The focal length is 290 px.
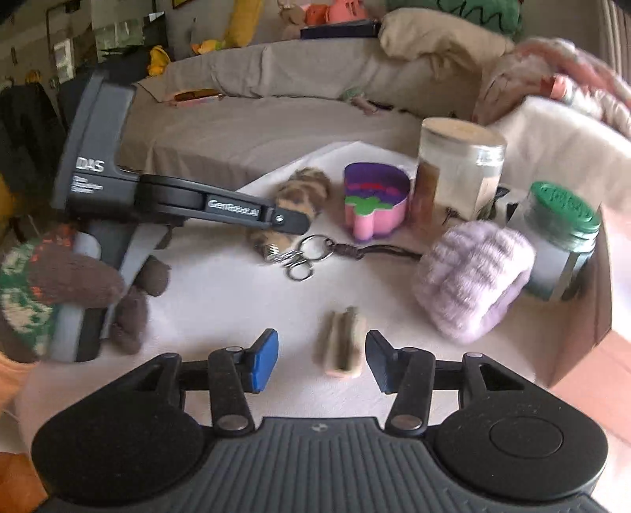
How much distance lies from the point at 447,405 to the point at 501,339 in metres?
0.064

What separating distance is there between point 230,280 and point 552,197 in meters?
0.239

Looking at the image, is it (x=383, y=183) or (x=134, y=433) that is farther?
(x=383, y=183)

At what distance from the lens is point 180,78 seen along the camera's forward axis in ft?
4.943

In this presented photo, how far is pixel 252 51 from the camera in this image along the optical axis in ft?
3.673

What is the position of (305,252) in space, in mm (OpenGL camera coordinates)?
(-10, 10, -228)

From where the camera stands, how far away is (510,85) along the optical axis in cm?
42.6

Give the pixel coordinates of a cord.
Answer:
(350,250)

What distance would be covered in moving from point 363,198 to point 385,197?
1.9 cm

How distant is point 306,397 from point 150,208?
0.412ft

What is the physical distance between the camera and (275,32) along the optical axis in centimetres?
110.1

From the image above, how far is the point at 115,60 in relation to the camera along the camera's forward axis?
4.584ft

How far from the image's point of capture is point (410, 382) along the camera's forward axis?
0.236 feet

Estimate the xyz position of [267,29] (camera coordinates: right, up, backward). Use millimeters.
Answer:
(-260, 1201, -1126)

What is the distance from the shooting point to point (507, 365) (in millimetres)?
143

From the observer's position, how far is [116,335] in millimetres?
152

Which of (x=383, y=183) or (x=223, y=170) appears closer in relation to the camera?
(x=383, y=183)

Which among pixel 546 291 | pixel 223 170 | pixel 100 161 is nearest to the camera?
pixel 100 161
